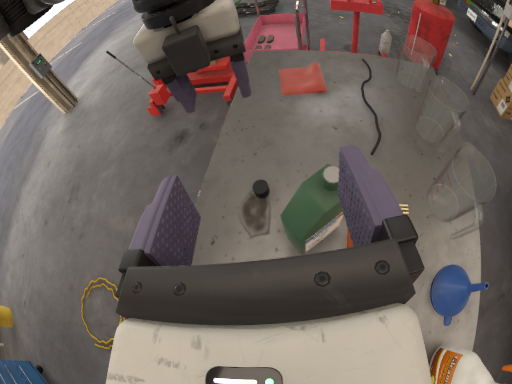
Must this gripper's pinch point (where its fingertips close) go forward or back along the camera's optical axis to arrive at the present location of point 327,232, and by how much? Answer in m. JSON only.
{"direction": "forward", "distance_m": 0.268}

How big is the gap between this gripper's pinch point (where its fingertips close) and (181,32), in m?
0.143

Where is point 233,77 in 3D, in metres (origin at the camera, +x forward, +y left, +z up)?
(1.872, 0.200, 1.019)

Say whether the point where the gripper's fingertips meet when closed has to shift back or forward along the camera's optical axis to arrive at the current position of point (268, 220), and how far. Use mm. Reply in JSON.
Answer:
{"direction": "forward", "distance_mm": 365}

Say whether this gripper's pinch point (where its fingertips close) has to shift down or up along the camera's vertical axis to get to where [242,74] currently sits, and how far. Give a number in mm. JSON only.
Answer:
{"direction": "up", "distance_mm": 117}

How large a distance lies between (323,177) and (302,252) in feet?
0.617

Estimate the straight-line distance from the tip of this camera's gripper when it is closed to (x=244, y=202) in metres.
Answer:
0.396

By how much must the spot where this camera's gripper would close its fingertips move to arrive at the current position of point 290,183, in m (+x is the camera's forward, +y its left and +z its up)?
(0.391, -0.076, 0.016)

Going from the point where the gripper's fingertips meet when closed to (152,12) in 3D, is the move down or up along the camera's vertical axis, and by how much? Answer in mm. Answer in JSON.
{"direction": "up", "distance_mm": 145}

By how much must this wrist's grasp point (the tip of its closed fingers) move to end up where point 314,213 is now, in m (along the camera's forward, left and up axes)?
(0.167, -0.074, -0.032)

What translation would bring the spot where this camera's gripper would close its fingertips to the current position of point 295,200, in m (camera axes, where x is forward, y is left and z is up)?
(0.189, -0.052, -0.015)

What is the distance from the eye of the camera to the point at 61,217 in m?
1.877

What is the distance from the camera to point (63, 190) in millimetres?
2050

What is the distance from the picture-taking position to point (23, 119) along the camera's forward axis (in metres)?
4.179

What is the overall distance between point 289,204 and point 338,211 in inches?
2.88

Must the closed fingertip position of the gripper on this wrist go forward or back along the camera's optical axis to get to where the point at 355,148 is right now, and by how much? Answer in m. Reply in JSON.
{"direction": "back", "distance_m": 0.024}

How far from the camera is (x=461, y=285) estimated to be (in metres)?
0.288

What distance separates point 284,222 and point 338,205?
3.60 inches

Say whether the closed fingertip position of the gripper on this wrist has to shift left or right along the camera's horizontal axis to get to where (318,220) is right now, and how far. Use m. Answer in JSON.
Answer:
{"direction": "right", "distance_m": 0.080}

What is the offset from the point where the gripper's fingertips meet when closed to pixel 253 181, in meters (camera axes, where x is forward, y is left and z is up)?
(0.413, 0.009, 0.021)
